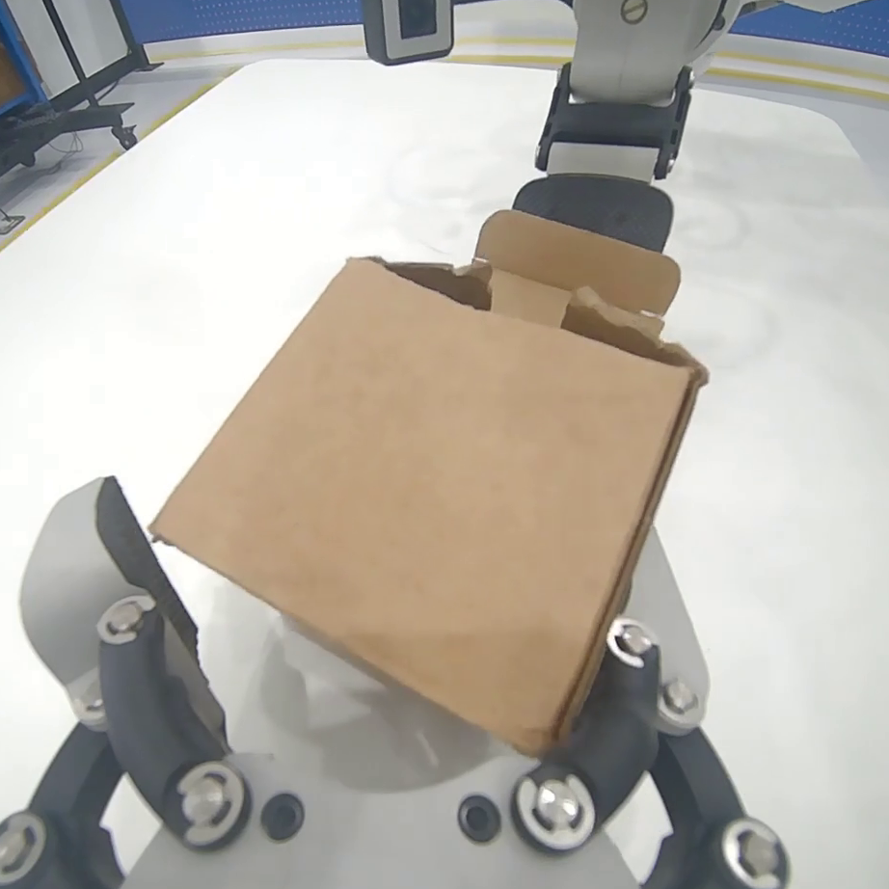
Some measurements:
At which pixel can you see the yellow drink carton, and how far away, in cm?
There isn't a yellow drink carton in this view.
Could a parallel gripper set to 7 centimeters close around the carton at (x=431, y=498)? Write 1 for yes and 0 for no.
0
